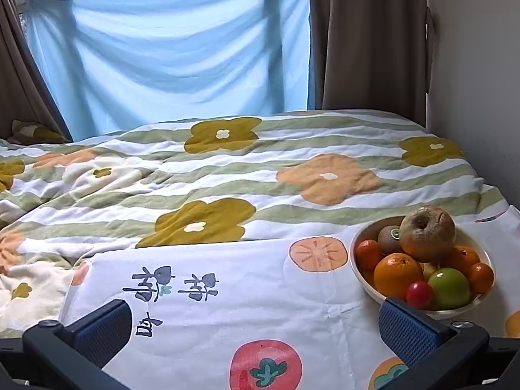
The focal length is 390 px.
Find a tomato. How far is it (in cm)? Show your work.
Location: (265, 368)
Edge pixels: (229, 372), (302, 372)
Size in pixels = 302 - 229 = 73 px
Real size ≈ 7.7 cm
Depth = focal length * real size / size in pixels = 390 * 7.7 / 73 = 41.1 cm
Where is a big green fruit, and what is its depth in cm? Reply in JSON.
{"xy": [452, 289], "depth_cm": 39.3}
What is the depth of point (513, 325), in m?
0.391
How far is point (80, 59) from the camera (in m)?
1.559
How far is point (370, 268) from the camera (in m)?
0.481
